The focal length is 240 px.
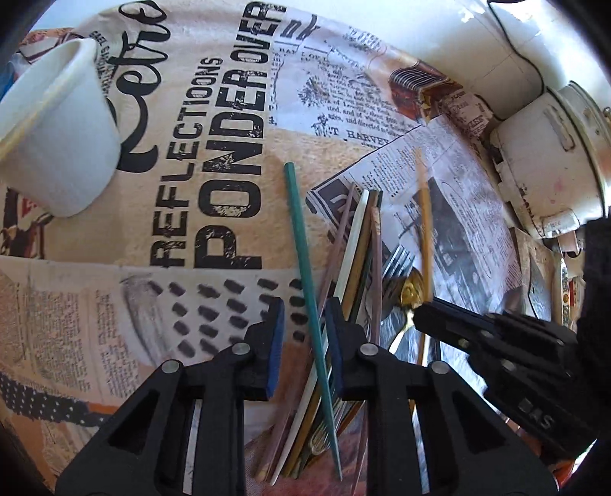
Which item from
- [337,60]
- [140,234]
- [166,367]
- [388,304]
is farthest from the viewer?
[337,60]

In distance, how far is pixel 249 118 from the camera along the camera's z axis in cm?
16.5

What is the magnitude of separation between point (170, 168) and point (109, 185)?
1.94 inches

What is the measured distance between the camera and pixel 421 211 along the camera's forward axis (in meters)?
0.20

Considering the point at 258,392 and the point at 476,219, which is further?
the point at 476,219

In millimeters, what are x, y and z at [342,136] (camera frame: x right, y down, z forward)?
(32, -98, 192)

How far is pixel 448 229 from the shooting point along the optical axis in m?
0.21

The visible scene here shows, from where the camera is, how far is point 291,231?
0.15 metres

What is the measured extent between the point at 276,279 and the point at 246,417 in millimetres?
92

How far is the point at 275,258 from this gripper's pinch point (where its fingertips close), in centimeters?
3.7

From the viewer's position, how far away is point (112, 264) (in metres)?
0.11

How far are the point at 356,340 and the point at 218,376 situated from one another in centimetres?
5.2

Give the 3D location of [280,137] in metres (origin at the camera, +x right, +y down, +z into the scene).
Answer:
(-0.020, -0.085, 0.169)

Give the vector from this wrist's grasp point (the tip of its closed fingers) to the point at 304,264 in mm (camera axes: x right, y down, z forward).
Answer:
(-1, -23, 19)

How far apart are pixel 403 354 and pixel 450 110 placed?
0.36 metres

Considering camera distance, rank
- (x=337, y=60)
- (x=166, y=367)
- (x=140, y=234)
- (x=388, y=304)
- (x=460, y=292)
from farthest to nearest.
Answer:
(x=337, y=60) → (x=460, y=292) → (x=388, y=304) → (x=140, y=234) → (x=166, y=367)

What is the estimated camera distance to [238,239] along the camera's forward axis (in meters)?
0.14

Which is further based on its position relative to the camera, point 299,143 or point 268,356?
point 299,143

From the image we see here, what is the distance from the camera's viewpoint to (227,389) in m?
0.06

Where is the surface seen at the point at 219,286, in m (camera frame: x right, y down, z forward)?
(-0.051, 0.024, 0.130)

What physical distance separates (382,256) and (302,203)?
0.230 ft

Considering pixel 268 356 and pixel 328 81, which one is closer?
pixel 268 356

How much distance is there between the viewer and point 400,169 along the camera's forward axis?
20.6 cm

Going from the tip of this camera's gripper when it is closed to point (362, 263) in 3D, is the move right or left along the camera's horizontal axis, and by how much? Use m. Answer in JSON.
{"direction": "right", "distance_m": 0.040}

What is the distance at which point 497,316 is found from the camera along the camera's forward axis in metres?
0.11

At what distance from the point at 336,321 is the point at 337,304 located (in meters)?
0.02

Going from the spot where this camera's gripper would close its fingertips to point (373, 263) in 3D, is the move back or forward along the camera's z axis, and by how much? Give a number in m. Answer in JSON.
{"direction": "forward", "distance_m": 0.035}
